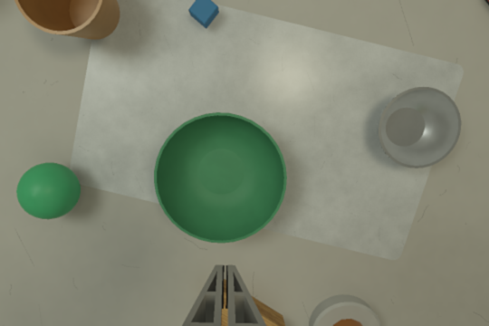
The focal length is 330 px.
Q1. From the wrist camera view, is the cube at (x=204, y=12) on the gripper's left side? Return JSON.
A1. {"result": true}

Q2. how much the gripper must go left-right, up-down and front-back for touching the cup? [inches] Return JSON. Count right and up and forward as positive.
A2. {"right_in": -7.1, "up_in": 7.3, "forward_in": 10.6}

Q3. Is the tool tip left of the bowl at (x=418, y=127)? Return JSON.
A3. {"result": true}

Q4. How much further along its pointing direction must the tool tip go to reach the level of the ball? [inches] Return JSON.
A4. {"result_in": 8.3}

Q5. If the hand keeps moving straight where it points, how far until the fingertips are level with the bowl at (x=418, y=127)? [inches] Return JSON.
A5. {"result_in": 10.4}

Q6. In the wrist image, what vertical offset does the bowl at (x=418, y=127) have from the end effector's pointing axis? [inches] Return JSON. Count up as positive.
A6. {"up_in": 2.2}

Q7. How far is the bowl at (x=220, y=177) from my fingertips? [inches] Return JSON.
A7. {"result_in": 10.5}

